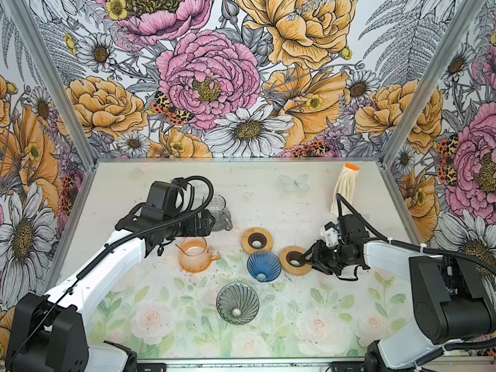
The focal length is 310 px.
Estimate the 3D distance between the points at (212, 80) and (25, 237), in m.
0.729
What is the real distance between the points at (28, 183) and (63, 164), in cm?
21.0
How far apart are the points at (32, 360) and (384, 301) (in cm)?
85.1
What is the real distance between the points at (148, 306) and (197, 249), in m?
0.219
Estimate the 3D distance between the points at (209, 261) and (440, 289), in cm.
60.6
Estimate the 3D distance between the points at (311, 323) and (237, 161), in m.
0.673
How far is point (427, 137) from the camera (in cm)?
103.6
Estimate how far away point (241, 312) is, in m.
0.846
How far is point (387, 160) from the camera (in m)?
1.263
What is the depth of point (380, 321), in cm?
85.0
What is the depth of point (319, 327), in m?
0.838
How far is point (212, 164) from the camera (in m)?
1.258
